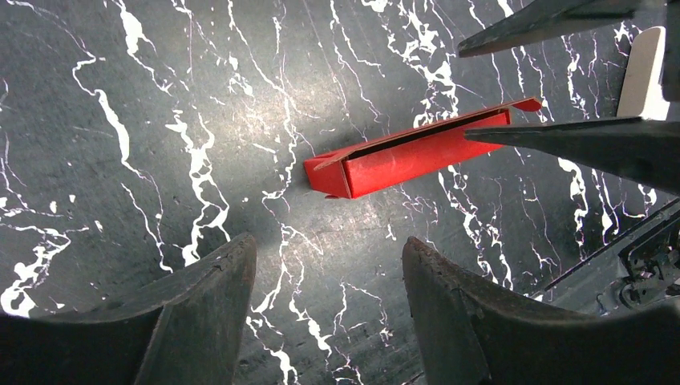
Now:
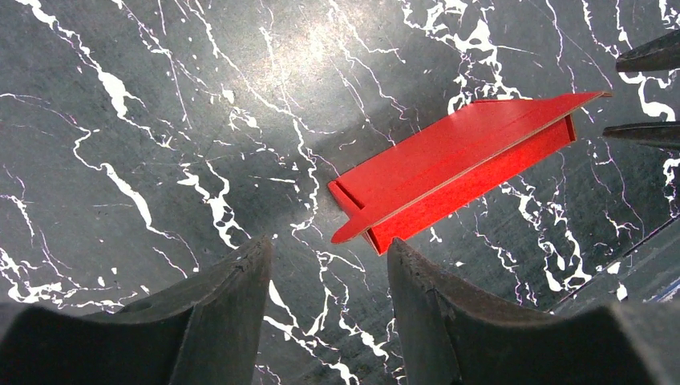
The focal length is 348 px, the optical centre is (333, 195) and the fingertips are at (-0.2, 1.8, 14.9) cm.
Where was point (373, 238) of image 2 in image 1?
[347, 175]
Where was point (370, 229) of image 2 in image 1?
[345, 163]
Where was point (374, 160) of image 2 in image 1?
[348, 147]
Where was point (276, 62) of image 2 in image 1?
[280, 47]
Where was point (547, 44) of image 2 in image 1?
[492, 93]
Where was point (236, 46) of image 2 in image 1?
[250, 25]
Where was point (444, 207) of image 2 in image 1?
[410, 167]
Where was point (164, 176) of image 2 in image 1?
[154, 117]
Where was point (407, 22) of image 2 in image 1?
[390, 47]
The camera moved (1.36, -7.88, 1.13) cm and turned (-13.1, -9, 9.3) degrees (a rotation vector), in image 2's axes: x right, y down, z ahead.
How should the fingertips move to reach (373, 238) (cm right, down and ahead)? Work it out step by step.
In image 1: (347, 175)
Lens distortion: small
Without the rotation = (347, 175) rotated by (13.1, 9, -9.3) degrees = (394, 85)
Disparity in y = 85 - 238 = -153 px
Pixels from centre = 85 - 195 = -110 px
Depth = (focal length * move down - pixels from centre * move ahead) / disparity = (348 * (-7.88) - (-110) * 1.13) / (-153) = (-2742.24 - (-124.3)) / (-153) = -2617.94 / (-153) = 17.1 cm
Right of the camera = (x - centre x) * depth / focal length = (373 - 333) * 17.1 / 348 = 2.0 cm
Down from the camera = (y - centre y) * depth / focal length = (238 - 195) * 17.1 / 348 = 2.1 cm
From the fingertips = (right, down, depth) - fingertips = (2.0, 2.1, 17.1) - (-0.2, 1.8, 14.9) = (2.2, 0.3, 2.2) cm
Between the fingers? no
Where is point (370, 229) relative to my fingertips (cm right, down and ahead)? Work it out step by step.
In image 1: (345, 163)
Lens distortion: small
Without the rotation = (345, 163) rotated by (13.1, 9, -9.3) degrees = (390, 72)
Disparity in y = 72 - 229 = -157 px
Pixels from centre = 72 - 195 = -123 px
Depth = (focal length * move down - pixels from centre * move ahead) / disparity = (348 * (-7.88) - (-123) * 1.13) / (-157) = (-2742.24 - (-138.99)) / (-157) = -2603.25 / (-157) = 16.6 cm
Right of the camera = (x - centre x) * depth / focal length = (370 - 333) * 16.6 / 348 = 1.8 cm
Down from the camera = (y - centre y) * depth / focal length = (229 - 195) * 16.6 / 348 = 1.6 cm
From the fingertips = (right, down, depth) - fingertips = (1.8, 1.6, 16.6) - (-0.2, 1.8, 14.9) = (2.0, -0.2, 1.7) cm
Between the fingers? maybe
